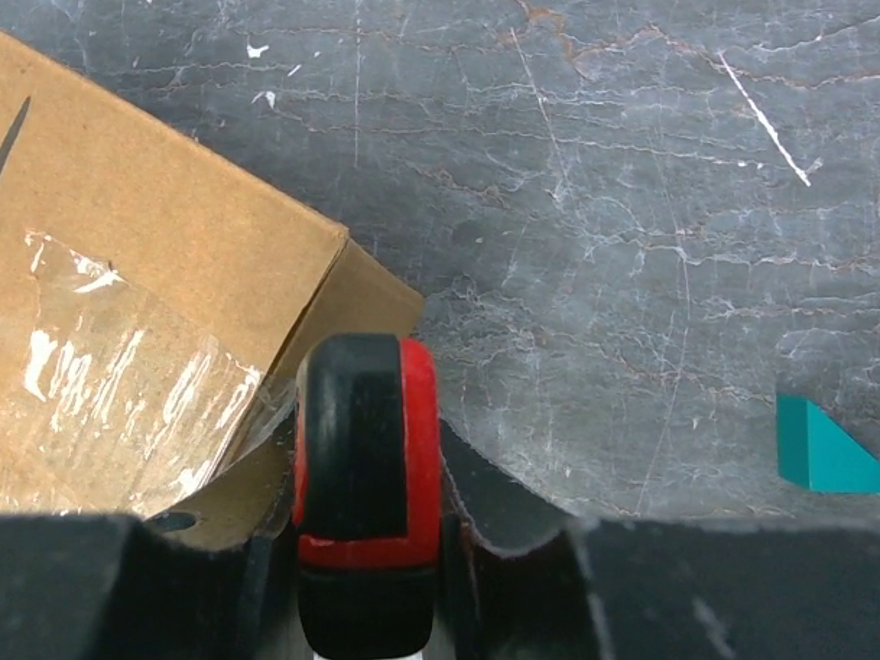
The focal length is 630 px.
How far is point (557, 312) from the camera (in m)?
0.277
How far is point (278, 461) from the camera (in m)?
0.099
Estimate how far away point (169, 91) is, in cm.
31.1
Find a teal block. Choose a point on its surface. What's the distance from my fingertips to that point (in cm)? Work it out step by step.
Where the fingertips would meet: pixel (368, 403), depth ≈ 15.0 cm
Teal block: pixel (827, 464), depth ≈ 23.4 cm
Forward = object depth - fingertip depth = 23.4 - 15.0 = 8.4 cm
Right of the fingertips ≈ 17.2 cm
Down from the fingertips ≈ 3.3 cm
Total distance = sqrt(forward^2 + right^2 + down^2) = sqrt(8.4^2 + 17.2^2 + 3.3^2) = 19.4 cm
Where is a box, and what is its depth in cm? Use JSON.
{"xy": [57, 295], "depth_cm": 14.2}
